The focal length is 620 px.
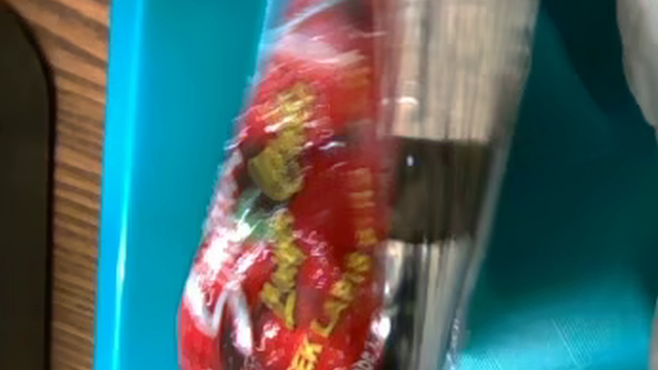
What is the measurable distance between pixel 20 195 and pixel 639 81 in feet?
0.333

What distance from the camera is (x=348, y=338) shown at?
0.245ft

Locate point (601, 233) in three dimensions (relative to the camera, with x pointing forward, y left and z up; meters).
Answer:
(0.092, -0.042, -0.007)

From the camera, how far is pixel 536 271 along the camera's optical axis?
97 mm

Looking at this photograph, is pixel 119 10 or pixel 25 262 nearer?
pixel 119 10

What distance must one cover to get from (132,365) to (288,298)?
0.053 metres

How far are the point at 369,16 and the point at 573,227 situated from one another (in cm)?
4.7

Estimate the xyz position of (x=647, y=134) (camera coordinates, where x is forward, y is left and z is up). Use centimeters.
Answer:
(8.5, -4.5, 0.7)

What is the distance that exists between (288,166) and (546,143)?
0.129 feet

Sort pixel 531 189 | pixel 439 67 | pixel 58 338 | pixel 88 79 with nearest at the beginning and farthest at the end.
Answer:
1. pixel 439 67
2. pixel 531 189
3. pixel 88 79
4. pixel 58 338

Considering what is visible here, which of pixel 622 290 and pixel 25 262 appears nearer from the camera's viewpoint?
pixel 622 290

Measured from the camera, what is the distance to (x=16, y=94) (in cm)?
11.0

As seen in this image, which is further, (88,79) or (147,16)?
(88,79)

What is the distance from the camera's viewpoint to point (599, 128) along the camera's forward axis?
0.086 m

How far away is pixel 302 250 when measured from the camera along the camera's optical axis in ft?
0.249

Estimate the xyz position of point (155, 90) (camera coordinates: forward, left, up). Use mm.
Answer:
(95, 25, 13)

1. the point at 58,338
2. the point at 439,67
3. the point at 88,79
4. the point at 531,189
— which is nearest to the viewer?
the point at 439,67

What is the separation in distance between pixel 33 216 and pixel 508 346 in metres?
0.090

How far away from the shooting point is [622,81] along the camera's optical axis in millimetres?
83

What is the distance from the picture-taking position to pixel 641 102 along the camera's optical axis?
0.233 ft

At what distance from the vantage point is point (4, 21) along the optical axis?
11.1 cm

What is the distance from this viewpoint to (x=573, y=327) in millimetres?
98
